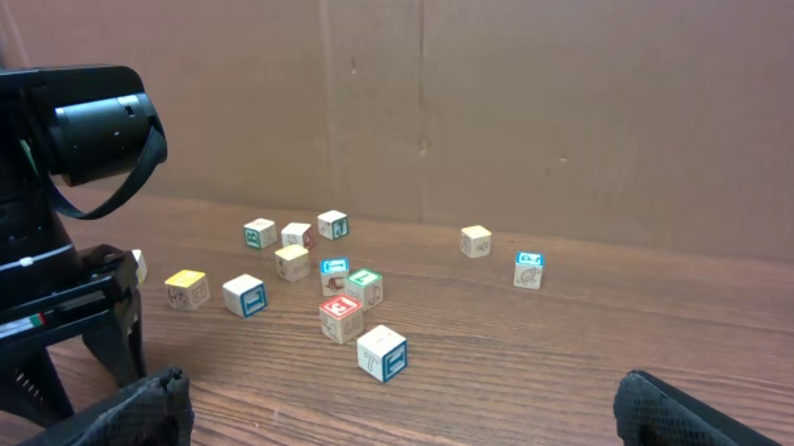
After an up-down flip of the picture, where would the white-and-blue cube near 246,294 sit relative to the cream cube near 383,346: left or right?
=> left
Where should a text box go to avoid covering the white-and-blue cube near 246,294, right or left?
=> right
